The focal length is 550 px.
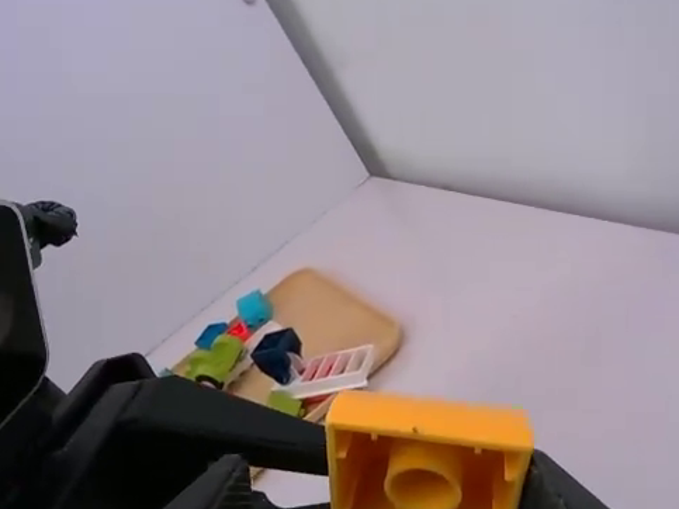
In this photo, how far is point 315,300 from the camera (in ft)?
2.120

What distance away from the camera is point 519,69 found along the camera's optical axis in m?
0.490

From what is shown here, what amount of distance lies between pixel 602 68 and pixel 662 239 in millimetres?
143

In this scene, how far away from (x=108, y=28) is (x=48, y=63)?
81 mm

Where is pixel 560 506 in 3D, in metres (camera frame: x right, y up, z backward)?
(0.029, -0.033, -0.069)

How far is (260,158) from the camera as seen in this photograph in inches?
31.51

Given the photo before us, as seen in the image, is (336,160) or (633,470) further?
(336,160)

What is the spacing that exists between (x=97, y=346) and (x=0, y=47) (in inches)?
14.37

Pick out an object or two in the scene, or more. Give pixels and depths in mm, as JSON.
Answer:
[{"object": "block", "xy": [430, 464], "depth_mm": 85}]

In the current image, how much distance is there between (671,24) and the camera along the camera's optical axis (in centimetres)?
34.6

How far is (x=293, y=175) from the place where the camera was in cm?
82.8

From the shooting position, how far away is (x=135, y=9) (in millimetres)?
694

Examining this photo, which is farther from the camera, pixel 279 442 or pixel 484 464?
pixel 279 442

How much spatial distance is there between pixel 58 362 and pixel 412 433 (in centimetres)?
74.2

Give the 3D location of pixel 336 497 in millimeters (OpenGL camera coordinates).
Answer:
(0, -42, -93)

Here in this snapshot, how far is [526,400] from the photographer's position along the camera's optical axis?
0.368 meters

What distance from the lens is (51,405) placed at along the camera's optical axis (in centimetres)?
13.4

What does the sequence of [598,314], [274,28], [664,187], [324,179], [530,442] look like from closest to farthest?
[530,442], [598,314], [664,187], [274,28], [324,179]
